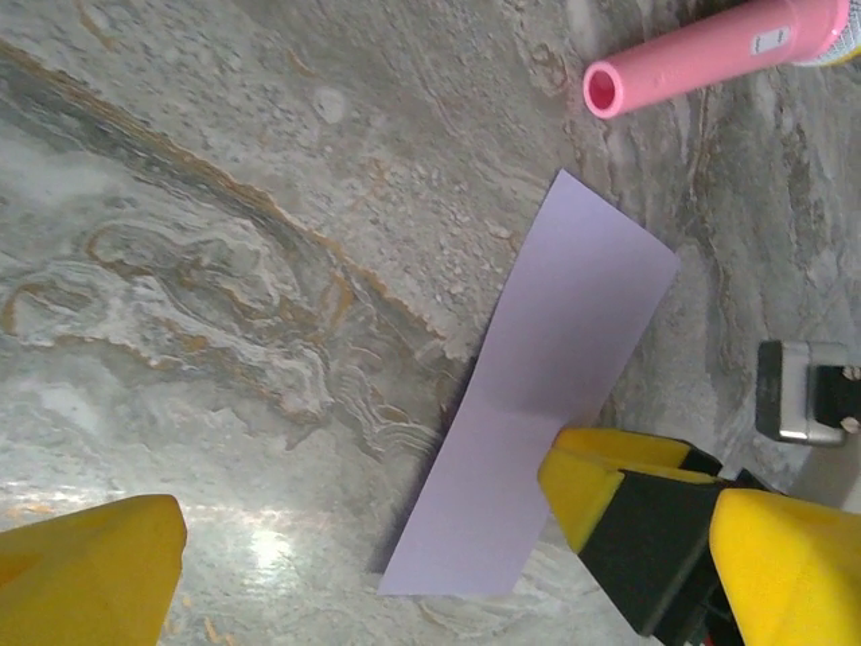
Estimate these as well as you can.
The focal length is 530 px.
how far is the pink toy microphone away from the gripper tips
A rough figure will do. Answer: I'd put it at 25 centimetres.
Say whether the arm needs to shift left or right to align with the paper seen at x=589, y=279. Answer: Right, I think.
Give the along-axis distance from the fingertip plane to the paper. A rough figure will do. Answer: 17 centimetres from the fingertips.
